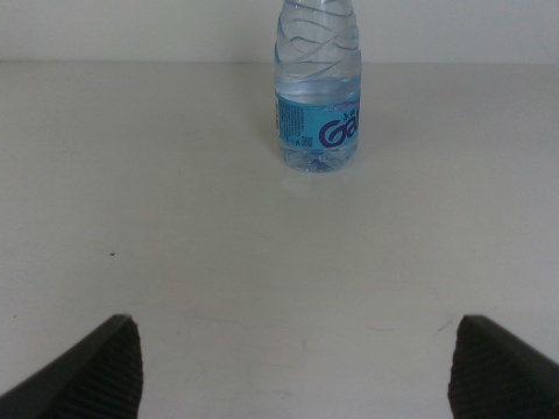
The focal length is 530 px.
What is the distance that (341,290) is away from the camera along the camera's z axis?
0.320 metres

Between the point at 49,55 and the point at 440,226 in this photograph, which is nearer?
the point at 440,226

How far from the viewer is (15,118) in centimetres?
52.5

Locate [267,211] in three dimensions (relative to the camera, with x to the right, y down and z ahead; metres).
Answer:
(-0.009, 0.001, 0.387)

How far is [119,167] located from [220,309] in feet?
0.629

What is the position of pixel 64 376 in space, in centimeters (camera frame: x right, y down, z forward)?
(-3.5, 2.7, 8.6)

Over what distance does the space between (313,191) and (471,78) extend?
268 millimetres

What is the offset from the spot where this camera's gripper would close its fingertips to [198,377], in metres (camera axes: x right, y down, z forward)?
(-0.046, 0.056, 0.154)

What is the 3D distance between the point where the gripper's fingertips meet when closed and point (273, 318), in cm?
18.8

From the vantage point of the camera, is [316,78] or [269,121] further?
[269,121]

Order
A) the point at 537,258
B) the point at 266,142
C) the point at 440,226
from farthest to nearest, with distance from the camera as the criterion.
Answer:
the point at 266,142
the point at 440,226
the point at 537,258

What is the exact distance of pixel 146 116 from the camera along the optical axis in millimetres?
516

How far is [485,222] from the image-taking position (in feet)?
1.206

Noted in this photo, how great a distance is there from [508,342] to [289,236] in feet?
0.869

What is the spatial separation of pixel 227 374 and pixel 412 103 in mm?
351

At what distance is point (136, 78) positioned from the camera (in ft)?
1.955

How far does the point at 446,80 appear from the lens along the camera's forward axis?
22.08 inches

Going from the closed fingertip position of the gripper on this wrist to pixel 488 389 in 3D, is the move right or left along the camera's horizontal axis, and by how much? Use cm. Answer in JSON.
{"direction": "right", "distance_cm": 3.5}

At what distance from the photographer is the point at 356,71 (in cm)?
40.4

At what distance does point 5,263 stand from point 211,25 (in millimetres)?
371

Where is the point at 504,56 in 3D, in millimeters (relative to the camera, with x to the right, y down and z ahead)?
(251, -171, 594)

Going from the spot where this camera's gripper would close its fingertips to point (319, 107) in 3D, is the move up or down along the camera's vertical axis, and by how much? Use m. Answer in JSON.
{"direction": "up", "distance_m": 0.108}

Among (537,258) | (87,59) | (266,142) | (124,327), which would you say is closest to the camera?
(124,327)

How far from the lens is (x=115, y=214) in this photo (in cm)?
39.0

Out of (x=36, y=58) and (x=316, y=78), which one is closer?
(x=316, y=78)

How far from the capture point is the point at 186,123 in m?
0.502

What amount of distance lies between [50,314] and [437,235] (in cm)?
25.1
